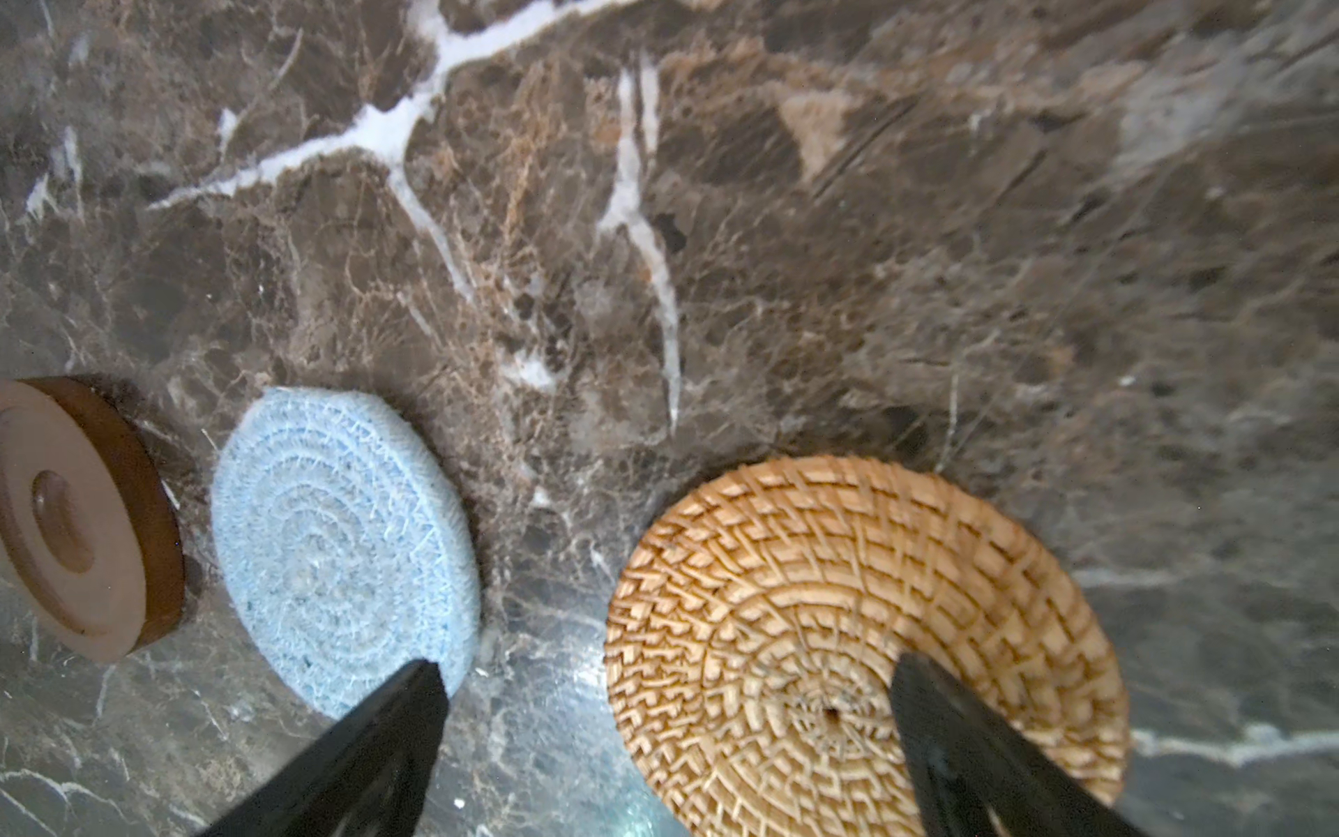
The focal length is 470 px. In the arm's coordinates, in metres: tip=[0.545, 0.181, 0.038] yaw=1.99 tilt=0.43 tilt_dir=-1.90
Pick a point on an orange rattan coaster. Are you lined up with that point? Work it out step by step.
Orange rattan coaster: pixel (816, 565)
Where the gripper would land: (693, 633)
Error right in the image ≈ 0.027 m
Error up in the image ≈ 0.021 m
Image right, in the arm's axes = (cos(yaw), sin(yaw)) = (cos(1.99), sin(1.99)) = (-0.407, 0.913)
Image up, in the arm's axes = (-sin(yaw), cos(yaw)) = (-0.913, -0.407)
Move = error right × image right + error up × image up = 0.027 × (-0.407, 0.913) + 0.021 × (-0.913, -0.407) = (-0.030, 0.016) m
Goal = tip + move = (0.545, 0.181) + (-0.030, 0.016) = (0.515, 0.197) m
Distance to move = √((-0.030)² + 0.016²) = 0.034 m
Lined up (within 0.02 m)? 0.034 ≥ 0.02, so no
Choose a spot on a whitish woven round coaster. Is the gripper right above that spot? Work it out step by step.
Whitish woven round coaster: pixel (341, 530)
Where the gripper would land: (693, 633)
Error right in the image ≈ -0.107 m
Error up in the image ≈ 0.010 m
Image right, in the arm's axes = (cos(yaw), sin(yaw)) = (cos(1.99), sin(1.99)) = (-0.407, 0.913)
Image up, in the arm's axes = (-sin(yaw), cos(yaw)) = (-0.913, -0.407)
Move = error right × image right + error up × image up = -0.107 × (-0.407, 0.913) + 0.010 × (-0.913, -0.407) = (0.034, -0.102) m
Goal = tip + move = (0.545, 0.181) + (0.034, -0.102) = (0.579, 0.079) m
Distance to move = √(0.034² + (-0.102)²) = 0.108 m
Lined up (within 0.02 m)? 0.108 ≥ 0.02, so no
